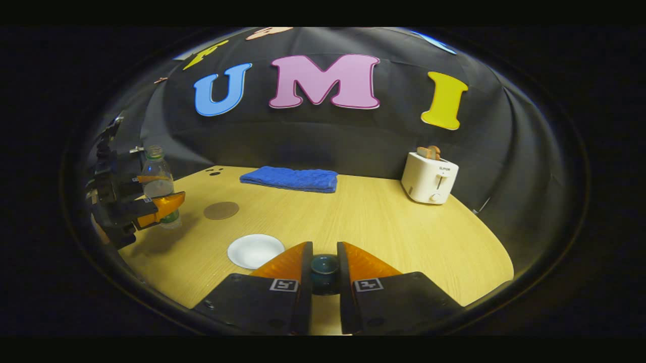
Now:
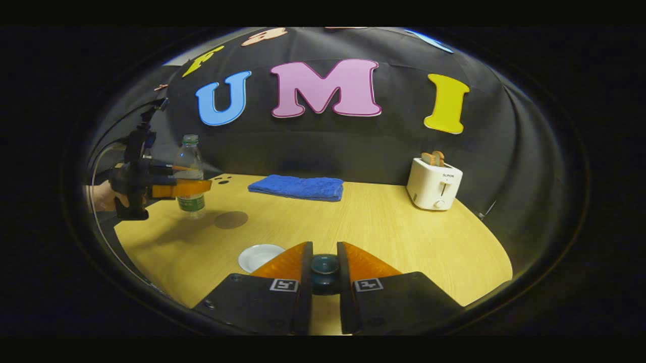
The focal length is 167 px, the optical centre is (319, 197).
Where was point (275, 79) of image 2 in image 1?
[275, 71]
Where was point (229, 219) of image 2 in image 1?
[219, 209]
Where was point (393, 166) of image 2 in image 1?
[388, 160]
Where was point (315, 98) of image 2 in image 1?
[313, 90]
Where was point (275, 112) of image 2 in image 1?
[272, 102]
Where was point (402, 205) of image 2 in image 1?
[397, 198]
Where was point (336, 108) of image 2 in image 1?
[334, 100]
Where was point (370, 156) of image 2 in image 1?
[365, 149]
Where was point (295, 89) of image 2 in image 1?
[295, 81]
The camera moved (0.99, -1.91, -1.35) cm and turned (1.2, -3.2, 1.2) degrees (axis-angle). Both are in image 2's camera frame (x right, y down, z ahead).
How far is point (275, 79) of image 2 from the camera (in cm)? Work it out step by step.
Same point in image 1: (275, 71)
Lens distortion: too large to triangulate
Depth ~ 43.1 cm
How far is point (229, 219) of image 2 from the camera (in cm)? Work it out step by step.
Same point in image 1: (219, 209)
Lens distortion: too large to triangulate
Depth ~ 40.3 cm
